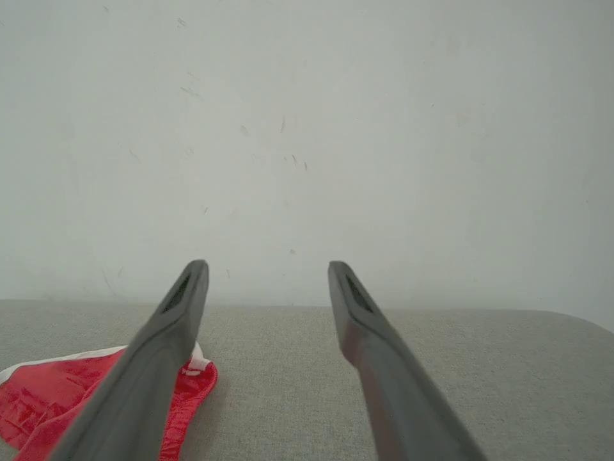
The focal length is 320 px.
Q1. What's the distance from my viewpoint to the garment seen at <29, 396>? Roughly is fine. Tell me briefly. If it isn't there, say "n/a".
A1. Roughly 26cm.

